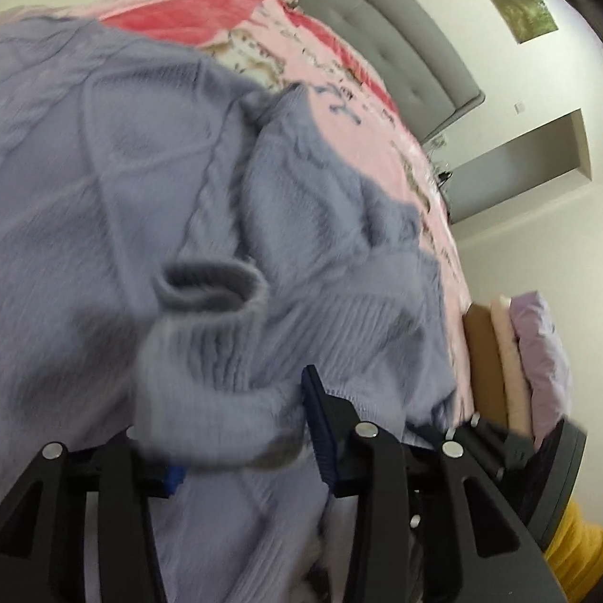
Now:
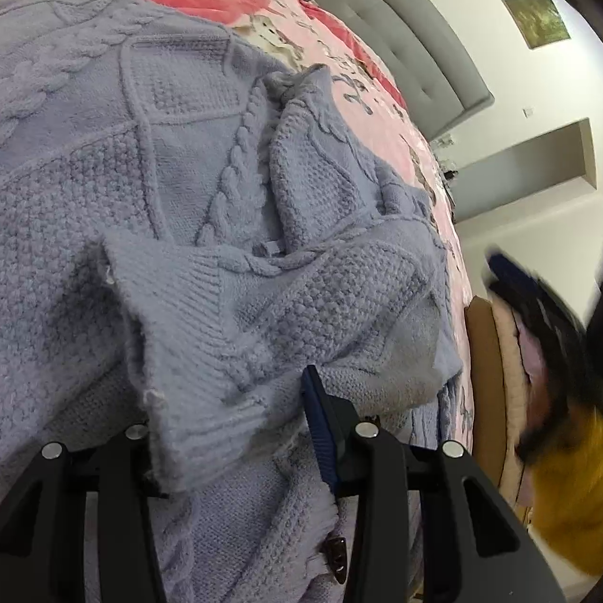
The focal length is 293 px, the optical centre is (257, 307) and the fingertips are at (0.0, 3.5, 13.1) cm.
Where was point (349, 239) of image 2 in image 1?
[325, 287]
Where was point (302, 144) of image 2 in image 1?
[277, 176]
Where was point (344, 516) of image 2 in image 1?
[329, 543]
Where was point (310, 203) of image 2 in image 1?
[284, 243]
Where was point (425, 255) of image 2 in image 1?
[412, 291]
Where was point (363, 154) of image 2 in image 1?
[347, 175]
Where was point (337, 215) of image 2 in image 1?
[315, 253]
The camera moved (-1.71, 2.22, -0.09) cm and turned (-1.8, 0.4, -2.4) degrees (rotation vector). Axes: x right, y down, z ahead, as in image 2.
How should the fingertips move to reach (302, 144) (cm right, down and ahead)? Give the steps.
In image 1: (277, 176)
Lens distortion: too large to triangulate
Estimated depth ≈ 20.0 cm
Right of the camera ≈ 3.5 cm
Down from the camera ≈ -12.7 cm
Offset = (right, down, depth) − fingertips = (3.5, -12.7, 20.0) − (0.0, 3.5, 13.1) = (3.5, -16.2, 6.9) cm
Would closing now pinch that exact spot? no
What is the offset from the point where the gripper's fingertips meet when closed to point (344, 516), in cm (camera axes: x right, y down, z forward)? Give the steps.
In image 1: (329, 543)
Lens distortion: too large to triangulate
Estimated depth ≈ 15.3 cm
Right of the camera ≈ 5.8 cm
Down from the camera ≈ 14.0 cm
Offset = (right, down, depth) − fingertips = (5.8, 14.0, 15.3) − (0.0, 3.5, 13.1) = (5.8, 10.5, 2.2) cm
Would closing now pinch that exact spot? no
